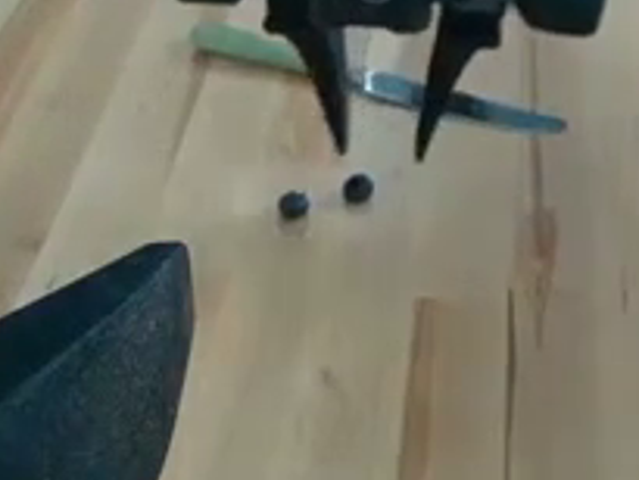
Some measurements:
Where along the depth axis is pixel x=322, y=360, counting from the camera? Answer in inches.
18 in

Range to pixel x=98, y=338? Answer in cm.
9 cm

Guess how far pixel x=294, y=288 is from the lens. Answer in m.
0.48 m

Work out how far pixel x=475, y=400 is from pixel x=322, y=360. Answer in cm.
7 cm

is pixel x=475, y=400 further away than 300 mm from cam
Yes

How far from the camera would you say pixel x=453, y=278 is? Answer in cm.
49 cm

